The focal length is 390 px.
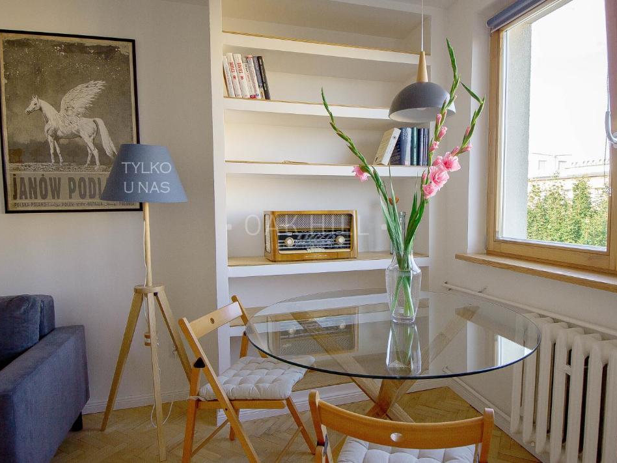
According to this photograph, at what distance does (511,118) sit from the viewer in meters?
2.41

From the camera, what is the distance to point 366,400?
2.64 metres

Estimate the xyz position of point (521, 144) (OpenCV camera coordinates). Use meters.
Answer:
(1.26, -0.52, 2.33)

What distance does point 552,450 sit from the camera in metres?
1.74

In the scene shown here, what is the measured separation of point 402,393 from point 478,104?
1.86 metres

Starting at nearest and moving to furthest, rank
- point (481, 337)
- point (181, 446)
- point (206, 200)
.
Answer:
point (481, 337), point (181, 446), point (206, 200)

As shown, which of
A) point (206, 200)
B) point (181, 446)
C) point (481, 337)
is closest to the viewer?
point (481, 337)

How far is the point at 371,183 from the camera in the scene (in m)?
2.90

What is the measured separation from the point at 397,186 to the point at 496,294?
1087 mm

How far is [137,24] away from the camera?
246cm

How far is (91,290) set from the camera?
2495 millimetres

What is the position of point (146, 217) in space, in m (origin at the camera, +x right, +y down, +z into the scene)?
(-0.89, -0.08, 2.16)

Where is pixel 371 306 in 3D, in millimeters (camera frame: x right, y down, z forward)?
(319, 377, 1983)

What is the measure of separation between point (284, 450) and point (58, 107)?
2327mm

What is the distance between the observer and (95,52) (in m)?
2.40

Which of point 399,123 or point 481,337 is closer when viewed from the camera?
point 481,337

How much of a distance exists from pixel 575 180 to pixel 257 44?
1.85 metres

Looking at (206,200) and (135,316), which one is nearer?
(135,316)

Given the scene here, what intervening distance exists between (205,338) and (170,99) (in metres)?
1.60

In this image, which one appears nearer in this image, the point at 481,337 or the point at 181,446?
the point at 481,337

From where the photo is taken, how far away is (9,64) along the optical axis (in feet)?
7.46

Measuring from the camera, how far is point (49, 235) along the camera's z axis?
2412 millimetres

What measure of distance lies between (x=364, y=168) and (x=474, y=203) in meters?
1.30
